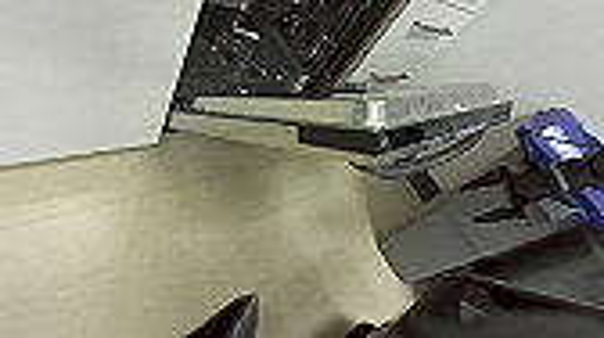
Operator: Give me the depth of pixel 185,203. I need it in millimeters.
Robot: 975 mm.
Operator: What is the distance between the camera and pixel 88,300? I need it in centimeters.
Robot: 73 cm.
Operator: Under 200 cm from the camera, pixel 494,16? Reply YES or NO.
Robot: YES.
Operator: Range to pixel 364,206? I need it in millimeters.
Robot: 1375 mm.
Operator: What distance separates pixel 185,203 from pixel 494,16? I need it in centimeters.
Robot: 126 cm.
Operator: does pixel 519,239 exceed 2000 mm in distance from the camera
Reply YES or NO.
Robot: NO.
